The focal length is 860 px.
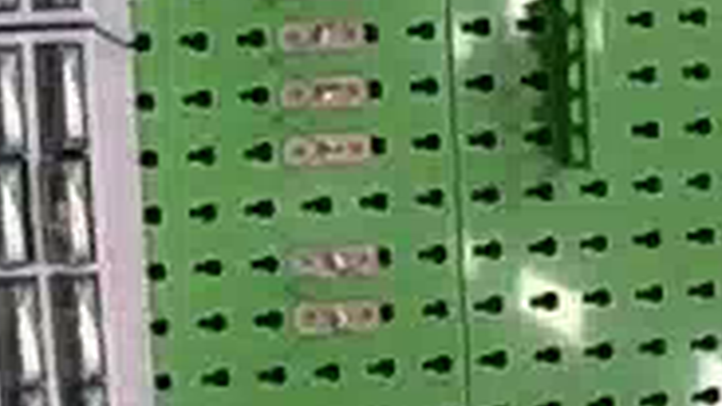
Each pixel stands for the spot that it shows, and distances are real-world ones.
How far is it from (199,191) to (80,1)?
0.216 meters

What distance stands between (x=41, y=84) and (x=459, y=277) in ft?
1.286

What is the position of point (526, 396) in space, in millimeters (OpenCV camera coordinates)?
(149, 175, 783)

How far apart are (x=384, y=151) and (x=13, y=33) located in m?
0.325

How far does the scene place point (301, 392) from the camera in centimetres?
76.6

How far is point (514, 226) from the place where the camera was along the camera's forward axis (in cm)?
77.1

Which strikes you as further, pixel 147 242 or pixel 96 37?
pixel 147 242

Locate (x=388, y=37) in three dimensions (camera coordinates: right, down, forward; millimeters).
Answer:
(24, -146, 750)

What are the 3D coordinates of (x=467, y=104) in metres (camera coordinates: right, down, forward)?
(0.094, -0.088, 0.760)

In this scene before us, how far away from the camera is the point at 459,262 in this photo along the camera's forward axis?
2.523 ft

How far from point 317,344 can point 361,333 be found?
0.040m

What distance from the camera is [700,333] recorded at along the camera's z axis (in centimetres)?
79.2

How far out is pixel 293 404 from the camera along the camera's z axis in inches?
30.15

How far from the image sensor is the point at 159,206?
0.744 meters

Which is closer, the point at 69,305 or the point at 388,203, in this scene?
the point at 69,305

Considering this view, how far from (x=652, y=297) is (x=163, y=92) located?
48.0 centimetres

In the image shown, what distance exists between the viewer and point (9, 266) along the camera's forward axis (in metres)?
0.580

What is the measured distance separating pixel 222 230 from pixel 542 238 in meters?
0.285

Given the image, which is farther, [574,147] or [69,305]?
[574,147]

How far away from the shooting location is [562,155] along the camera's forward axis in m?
0.763

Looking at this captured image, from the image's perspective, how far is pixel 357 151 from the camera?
0.754 meters
